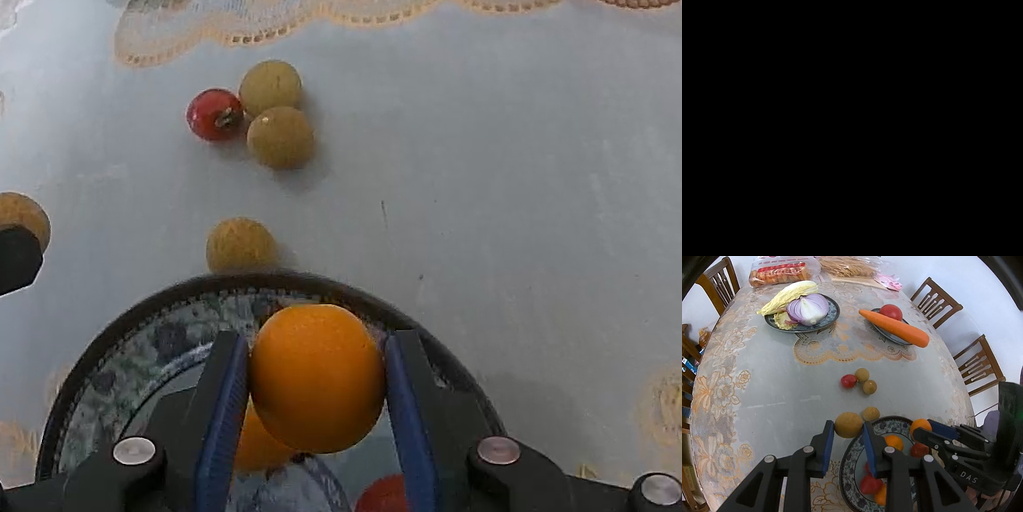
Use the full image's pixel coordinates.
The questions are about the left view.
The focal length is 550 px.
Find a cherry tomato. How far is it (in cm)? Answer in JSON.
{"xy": [215, 114], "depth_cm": 21.5}
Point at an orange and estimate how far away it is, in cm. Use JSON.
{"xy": [317, 380], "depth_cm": 11.0}
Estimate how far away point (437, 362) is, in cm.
15.2
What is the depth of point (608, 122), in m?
0.183
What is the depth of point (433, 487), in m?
0.073
